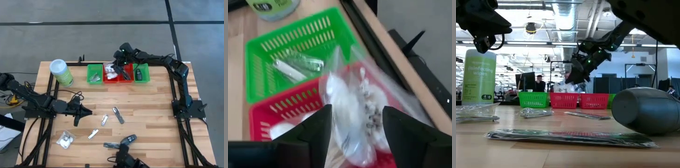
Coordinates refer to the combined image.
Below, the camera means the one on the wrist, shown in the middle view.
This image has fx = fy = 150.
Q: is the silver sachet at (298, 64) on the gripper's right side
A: no
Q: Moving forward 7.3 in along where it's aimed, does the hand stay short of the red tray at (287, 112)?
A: no
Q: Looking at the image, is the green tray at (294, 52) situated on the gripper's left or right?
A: left
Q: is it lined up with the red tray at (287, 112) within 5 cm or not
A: no
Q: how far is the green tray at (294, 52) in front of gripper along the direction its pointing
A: ~16.6 cm
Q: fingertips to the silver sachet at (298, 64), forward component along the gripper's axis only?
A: ~15.1 cm
